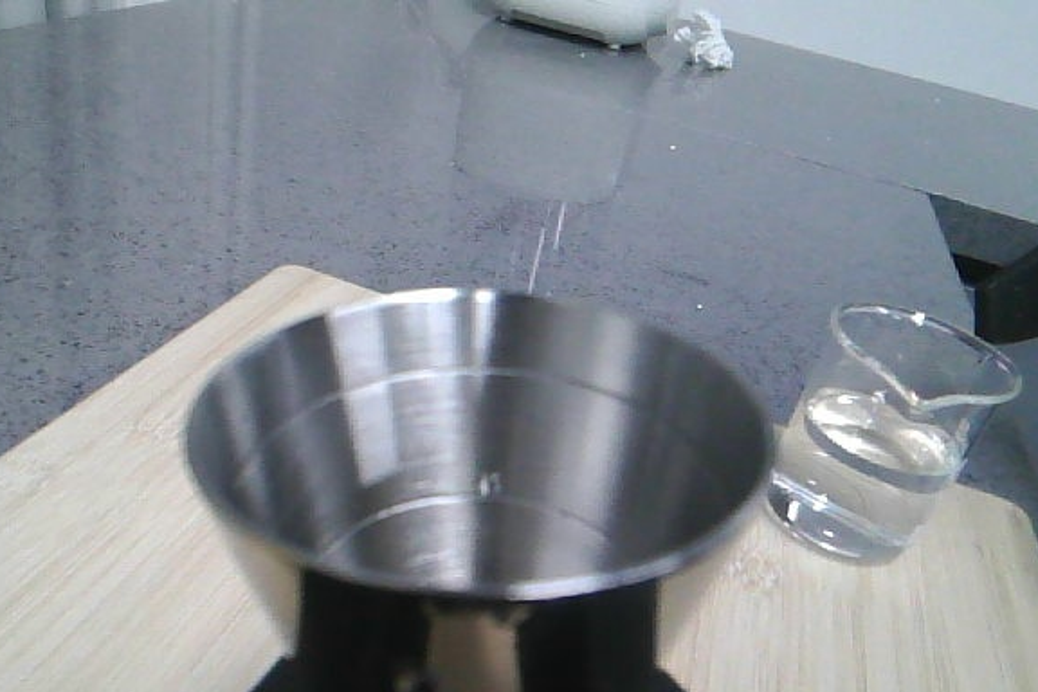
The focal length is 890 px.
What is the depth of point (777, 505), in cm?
27.3
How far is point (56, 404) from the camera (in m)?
0.280
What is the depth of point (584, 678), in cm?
6.8
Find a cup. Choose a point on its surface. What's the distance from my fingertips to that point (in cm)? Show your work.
Where the fingertips would meet: at (464, 649), depth: about 11.6 cm
Cup: at (901, 395), depth: about 24.7 cm
Forward = object depth - fingertip depth = 24.7 - 11.6 = 13.1 cm
Right of the fingertips: about 12.0 cm
Down from the fingertips: about -3.3 cm
Straight-line distance = sqrt(forward^2 + right^2 + down^2) = sqrt(13.1^2 + 12.0^2 + (-3.3)^2) = 18.1 cm
